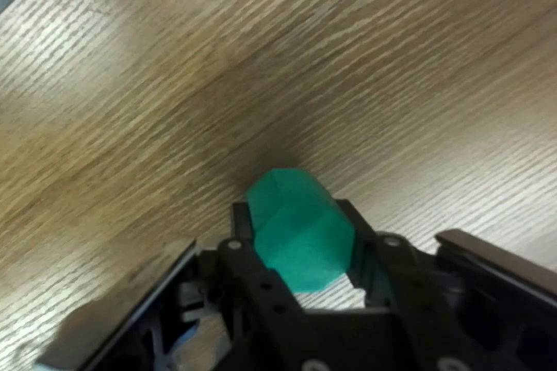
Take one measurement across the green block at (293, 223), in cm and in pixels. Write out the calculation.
True size ≈ 5.4 cm
Edge pixels: (261, 178), (333, 280)
Apparent size = √((333 − 261)² + (280 − 178)²) = 125 px
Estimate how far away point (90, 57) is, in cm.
16.4
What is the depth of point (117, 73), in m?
0.17
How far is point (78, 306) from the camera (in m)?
0.21
